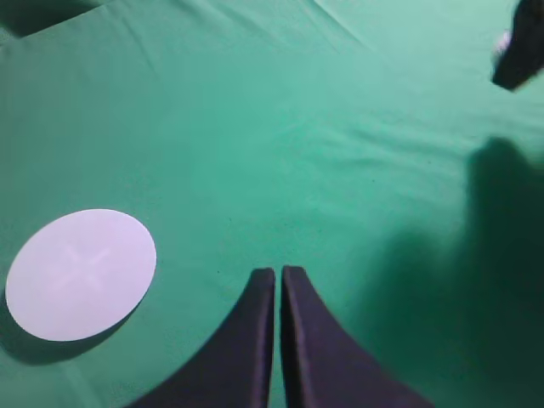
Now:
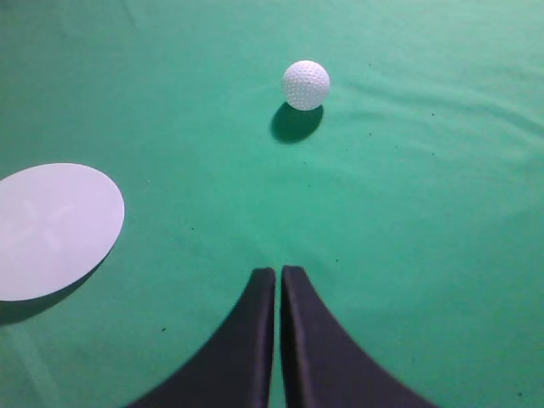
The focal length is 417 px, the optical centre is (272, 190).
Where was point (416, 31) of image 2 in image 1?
[413, 79]
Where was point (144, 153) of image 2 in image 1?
[170, 198]
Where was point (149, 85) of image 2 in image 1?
[170, 130]
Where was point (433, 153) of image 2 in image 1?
[429, 200]
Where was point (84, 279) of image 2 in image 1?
[124, 320]
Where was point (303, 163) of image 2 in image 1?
[314, 209]
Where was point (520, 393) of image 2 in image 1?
out of view
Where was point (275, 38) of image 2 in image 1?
[285, 84]
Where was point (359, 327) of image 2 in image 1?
hidden
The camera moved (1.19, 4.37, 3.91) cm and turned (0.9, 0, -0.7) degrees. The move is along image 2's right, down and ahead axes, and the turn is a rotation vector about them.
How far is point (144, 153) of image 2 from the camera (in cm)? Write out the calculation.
Match in image 1: (170, 198)
Lens distortion: small
Corrected for the turn = (170, 198) rotated by (-0.9, 0, 0.7) degrees = (170, 203)
Shift in y = 203 − 153 = 50 px
Pixels from centre = 203 − 190 = 13 px
Depth = (focal length × move down − pixels from centre × move ahead) ÷ shift = (417 × 4.37 − 13 × 3.91) ÷ 50 = (1822.29 − 50.83) ÷ 50 = 1771.46 ÷ 50 = 35.4 cm
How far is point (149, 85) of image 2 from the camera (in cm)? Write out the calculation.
Match in image 1: (170, 130)
Lens distortion: small
Corrected for the turn = (170, 130) rotated by (-0.9, 0, 0.7) degrees = (171, 135)
Shift in y = 135 − 85 = 50 px
Pixels from centre = 135 − 190 = -55 px
Depth = (focal length × move down − pixels from centre × move ahead) ÷ shift = (417 × 4.37 − (-55) × 3.91) ÷ 50 = (1822.29 − (-215.05)) ÷ 50 = 2037.34 ÷ 50 = 40.7 cm
